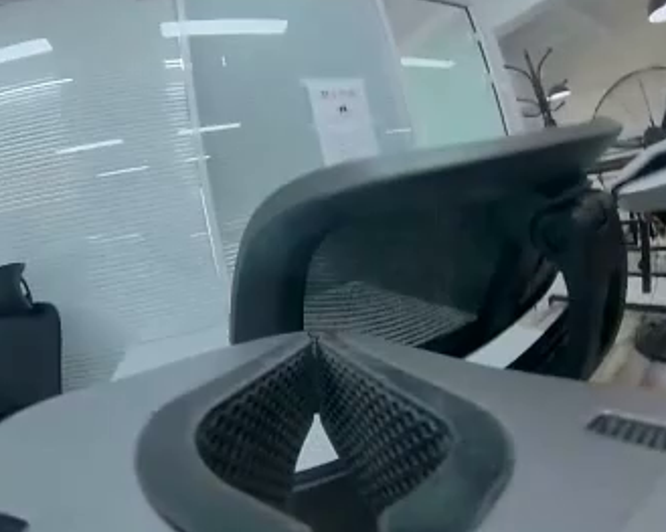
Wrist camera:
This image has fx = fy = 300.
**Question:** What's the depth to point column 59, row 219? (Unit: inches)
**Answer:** The camera is 34.6 in from point column 59, row 219.

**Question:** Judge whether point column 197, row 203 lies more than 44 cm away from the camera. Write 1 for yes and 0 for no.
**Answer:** 1

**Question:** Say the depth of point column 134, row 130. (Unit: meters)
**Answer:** Point column 134, row 130 sits about 0.943 m away.

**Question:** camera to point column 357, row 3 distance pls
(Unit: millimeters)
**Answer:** The camera is 1252 mm from point column 357, row 3.

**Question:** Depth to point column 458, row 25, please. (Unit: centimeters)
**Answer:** Roughly 158.9 cm from the viewpoint.

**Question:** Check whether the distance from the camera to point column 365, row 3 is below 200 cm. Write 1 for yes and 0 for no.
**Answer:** 1

